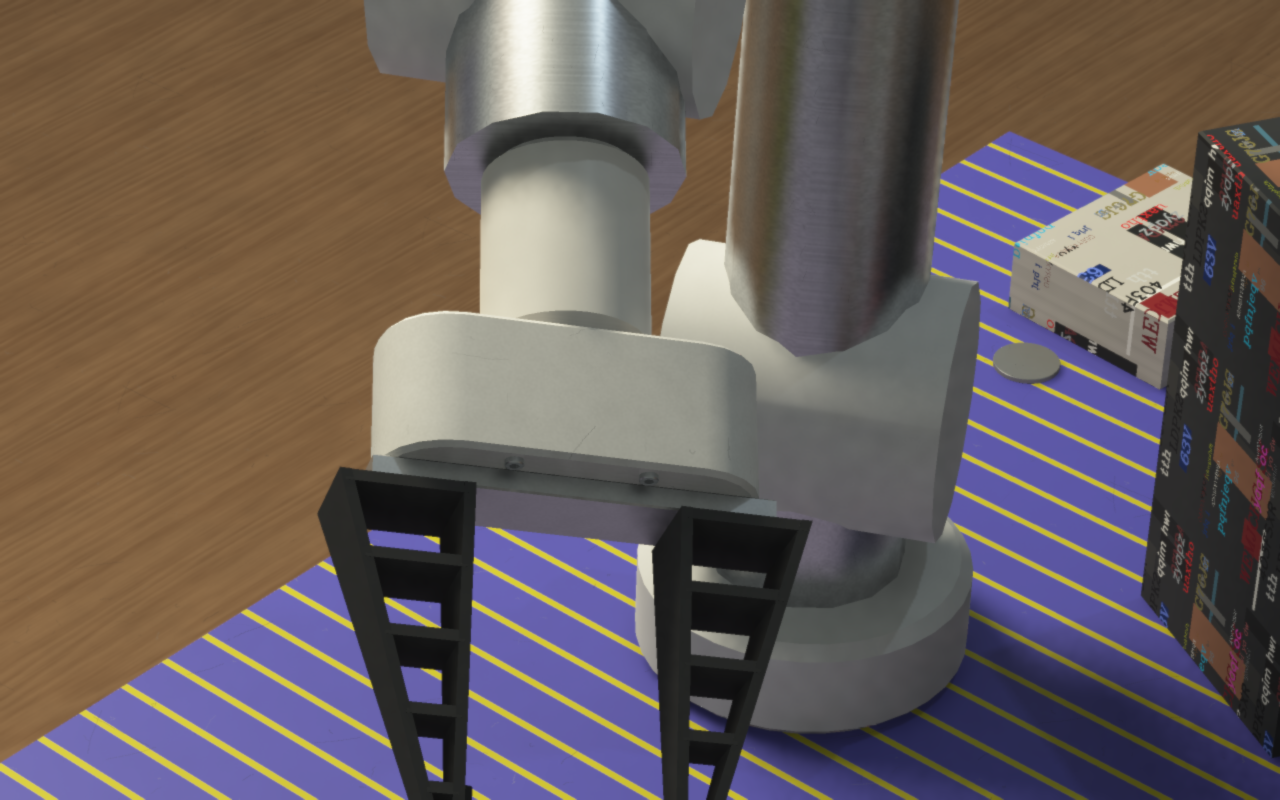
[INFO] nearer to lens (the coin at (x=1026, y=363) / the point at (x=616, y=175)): the point at (x=616, y=175)
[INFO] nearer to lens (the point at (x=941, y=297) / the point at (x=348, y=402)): the point at (x=941, y=297)
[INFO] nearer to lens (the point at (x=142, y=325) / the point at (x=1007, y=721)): the point at (x=1007, y=721)
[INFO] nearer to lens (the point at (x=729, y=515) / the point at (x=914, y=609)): the point at (x=729, y=515)
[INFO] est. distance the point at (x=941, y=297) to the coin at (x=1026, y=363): 0.22 meters
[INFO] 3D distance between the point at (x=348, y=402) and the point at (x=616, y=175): 1.66 meters
